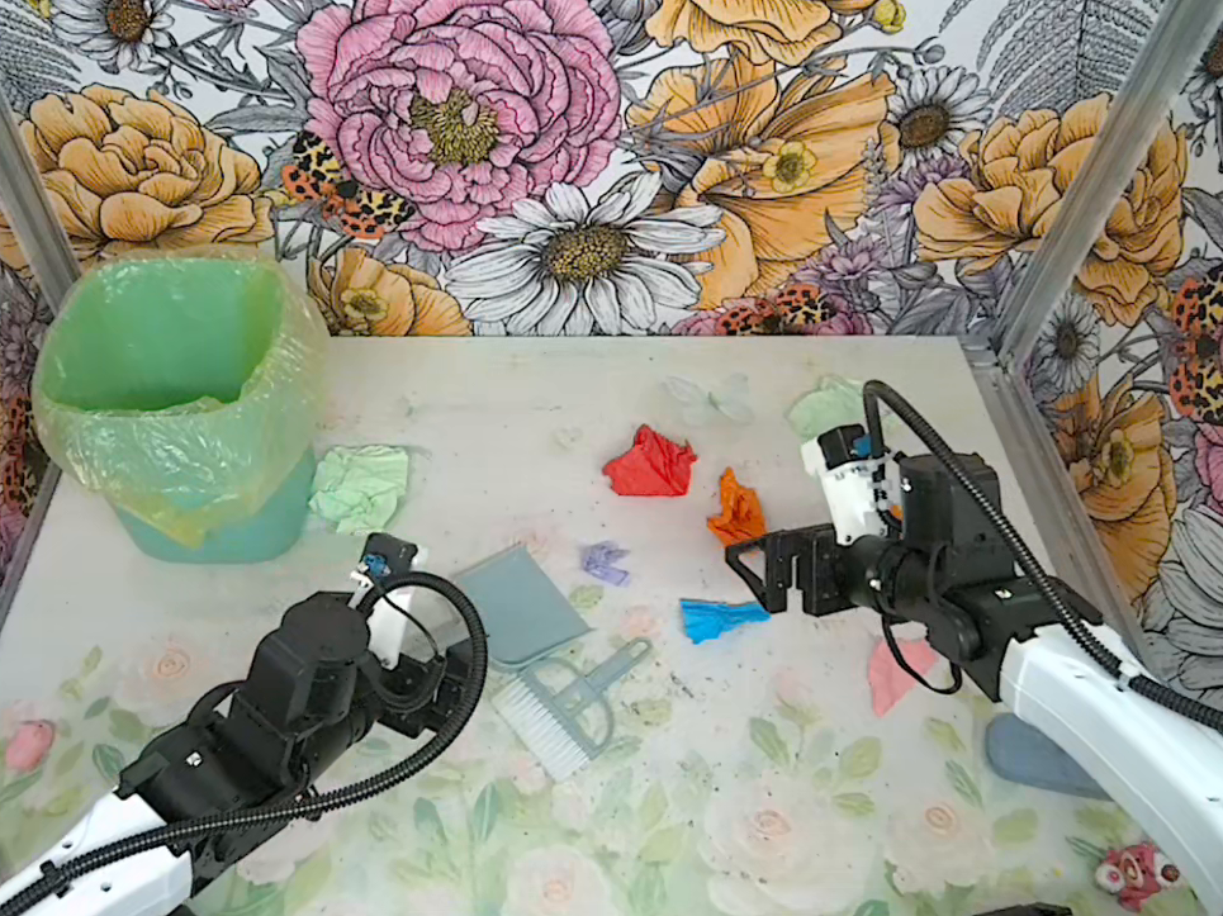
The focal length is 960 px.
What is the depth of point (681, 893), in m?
0.822
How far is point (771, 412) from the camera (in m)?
1.169
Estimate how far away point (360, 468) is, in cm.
107.5
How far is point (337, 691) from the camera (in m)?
0.592
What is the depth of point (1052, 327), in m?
1.211
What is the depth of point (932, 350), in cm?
125.9
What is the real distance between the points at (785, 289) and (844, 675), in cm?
50.3
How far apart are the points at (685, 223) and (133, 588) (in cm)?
73.5
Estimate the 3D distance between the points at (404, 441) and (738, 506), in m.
0.387
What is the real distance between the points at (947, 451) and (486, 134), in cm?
64.1
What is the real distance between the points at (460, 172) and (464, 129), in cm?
5.7
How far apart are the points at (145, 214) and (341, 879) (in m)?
0.751
